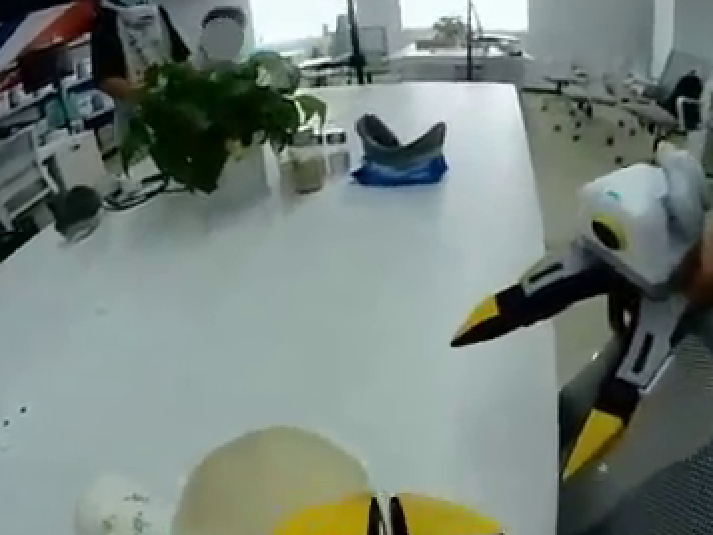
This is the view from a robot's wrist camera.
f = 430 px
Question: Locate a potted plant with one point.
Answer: (211, 117)

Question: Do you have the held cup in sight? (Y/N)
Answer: N

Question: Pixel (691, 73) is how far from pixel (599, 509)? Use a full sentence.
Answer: The estimated distance from pixel (691, 73) to pixel (599, 509) is 3.20 m.

